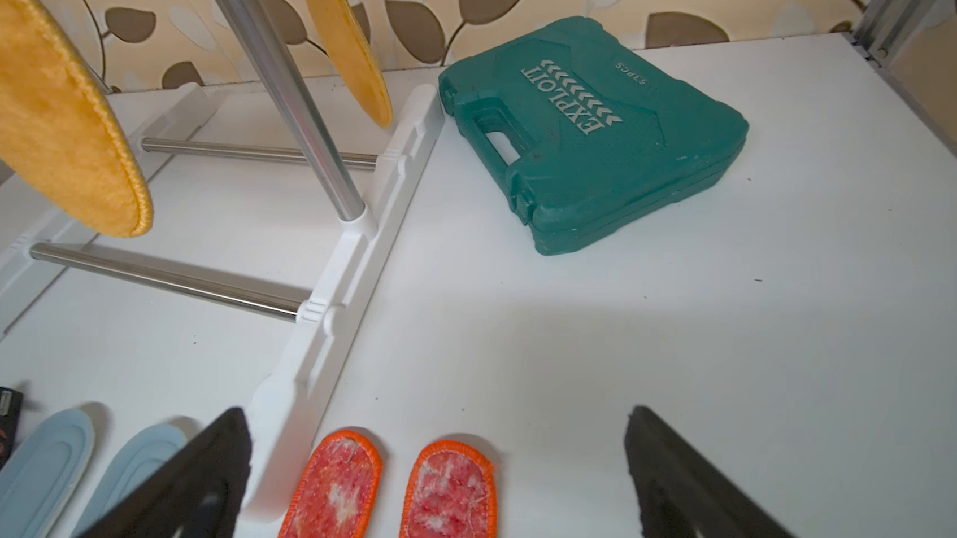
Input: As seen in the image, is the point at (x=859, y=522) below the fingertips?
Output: yes
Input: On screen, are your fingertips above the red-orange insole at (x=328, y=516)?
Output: yes
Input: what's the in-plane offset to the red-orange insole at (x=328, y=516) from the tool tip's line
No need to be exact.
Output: 65 mm to the left and 169 mm down
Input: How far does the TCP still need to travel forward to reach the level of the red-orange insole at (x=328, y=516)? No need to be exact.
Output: 68 mm
